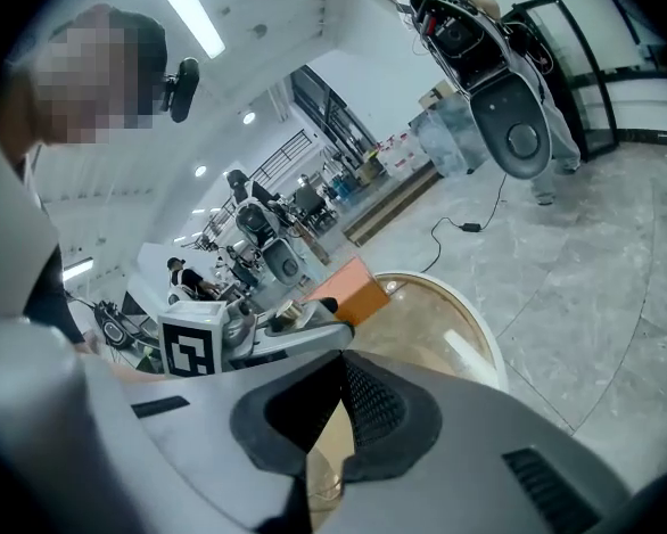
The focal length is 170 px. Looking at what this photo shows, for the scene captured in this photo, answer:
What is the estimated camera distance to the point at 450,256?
0.897 metres

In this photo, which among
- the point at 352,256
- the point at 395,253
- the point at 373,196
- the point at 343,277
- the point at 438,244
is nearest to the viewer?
the point at 343,277

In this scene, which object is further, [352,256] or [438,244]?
[352,256]

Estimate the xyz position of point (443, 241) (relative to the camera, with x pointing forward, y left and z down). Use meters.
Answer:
(1.032, -0.743, -0.169)

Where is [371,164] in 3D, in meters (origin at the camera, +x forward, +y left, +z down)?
(3.741, -0.918, -2.494)

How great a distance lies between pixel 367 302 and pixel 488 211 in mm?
1203

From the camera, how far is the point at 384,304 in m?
0.342

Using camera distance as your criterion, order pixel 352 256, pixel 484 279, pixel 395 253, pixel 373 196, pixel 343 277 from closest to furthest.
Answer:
pixel 343 277, pixel 484 279, pixel 395 253, pixel 352 256, pixel 373 196

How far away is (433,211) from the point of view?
1.435 meters

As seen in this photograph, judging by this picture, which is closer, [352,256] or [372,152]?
[352,256]

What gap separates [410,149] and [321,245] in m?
2.017

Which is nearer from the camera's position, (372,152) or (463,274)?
(463,274)

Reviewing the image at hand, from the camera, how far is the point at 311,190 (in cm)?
283.7

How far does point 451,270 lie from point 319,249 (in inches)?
74.72

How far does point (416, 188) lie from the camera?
193.5cm

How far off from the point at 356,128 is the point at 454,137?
3820mm

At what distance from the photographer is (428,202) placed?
1.636 metres

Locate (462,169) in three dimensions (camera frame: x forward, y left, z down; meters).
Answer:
(1.435, -1.396, -1.063)

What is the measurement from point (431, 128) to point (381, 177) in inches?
84.49

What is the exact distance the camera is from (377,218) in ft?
6.989

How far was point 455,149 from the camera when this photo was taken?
1.324 metres

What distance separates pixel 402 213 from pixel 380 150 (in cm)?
120.8

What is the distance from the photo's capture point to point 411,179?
2.182 metres
